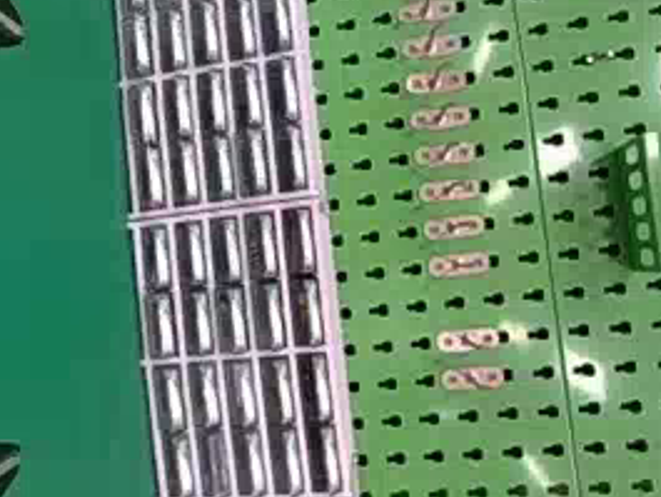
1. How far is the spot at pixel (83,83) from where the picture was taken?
548 mm
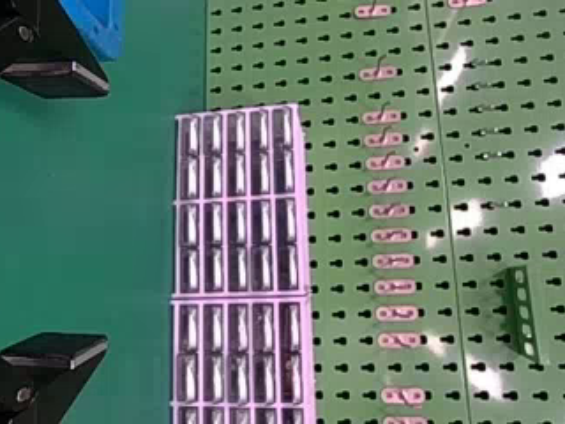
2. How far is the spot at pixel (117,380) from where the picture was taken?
475 mm
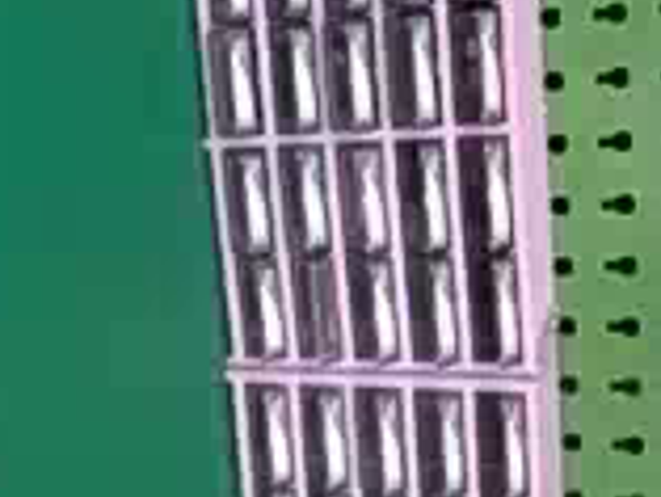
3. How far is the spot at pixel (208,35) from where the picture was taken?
624 mm
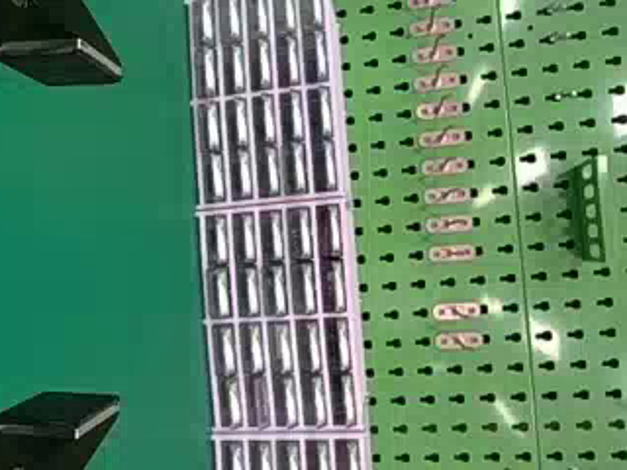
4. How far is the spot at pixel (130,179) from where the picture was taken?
485 mm
